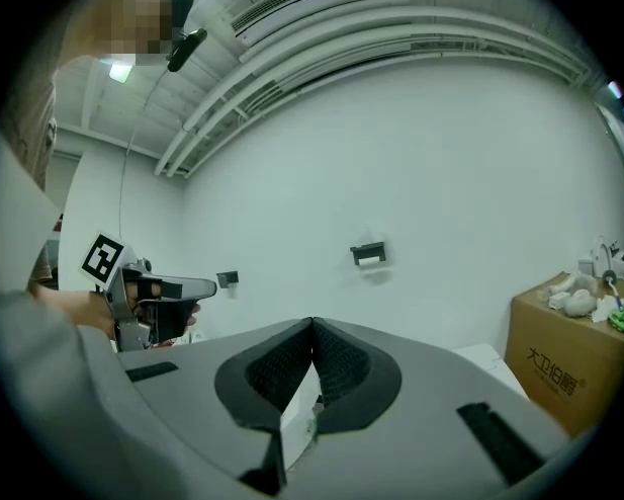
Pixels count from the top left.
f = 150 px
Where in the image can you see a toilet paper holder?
(367, 253)
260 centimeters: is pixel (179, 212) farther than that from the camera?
No
